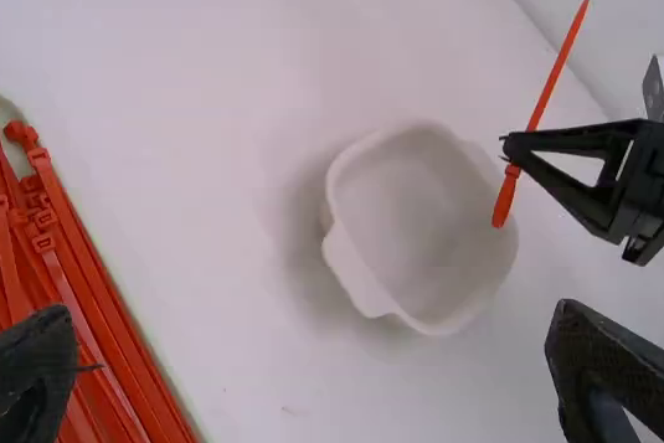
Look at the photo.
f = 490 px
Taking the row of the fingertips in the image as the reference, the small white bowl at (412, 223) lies above it.
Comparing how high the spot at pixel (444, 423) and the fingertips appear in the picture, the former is lower.
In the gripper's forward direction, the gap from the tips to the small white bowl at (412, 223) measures 10.6 in.
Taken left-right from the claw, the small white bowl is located 3.3 in right.
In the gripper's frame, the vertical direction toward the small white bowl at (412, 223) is down.
